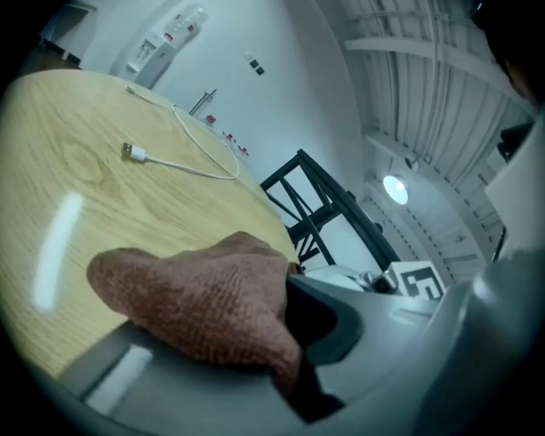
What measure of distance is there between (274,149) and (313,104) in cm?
91.9

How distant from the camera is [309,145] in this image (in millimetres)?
2022

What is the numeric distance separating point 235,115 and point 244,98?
0.248 metres

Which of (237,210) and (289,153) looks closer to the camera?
(237,210)

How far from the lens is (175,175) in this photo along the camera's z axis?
130 mm

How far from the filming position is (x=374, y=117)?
175.8 cm

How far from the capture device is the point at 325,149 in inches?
85.45

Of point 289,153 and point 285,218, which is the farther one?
point 285,218

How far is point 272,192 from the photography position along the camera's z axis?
94.44 inches

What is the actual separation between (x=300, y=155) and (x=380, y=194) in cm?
359.0

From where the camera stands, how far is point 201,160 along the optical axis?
20.0cm

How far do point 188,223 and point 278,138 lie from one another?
2031mm

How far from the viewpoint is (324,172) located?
0.632 meters

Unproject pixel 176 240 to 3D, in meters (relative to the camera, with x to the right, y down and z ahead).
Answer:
(-0.082, 0.025, 0.092)

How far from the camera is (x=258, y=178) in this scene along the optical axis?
2236 mm

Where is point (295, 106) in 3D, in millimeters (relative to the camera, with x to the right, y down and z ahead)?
(297, -1486, 1488)

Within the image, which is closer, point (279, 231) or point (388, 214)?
point (279, 231)
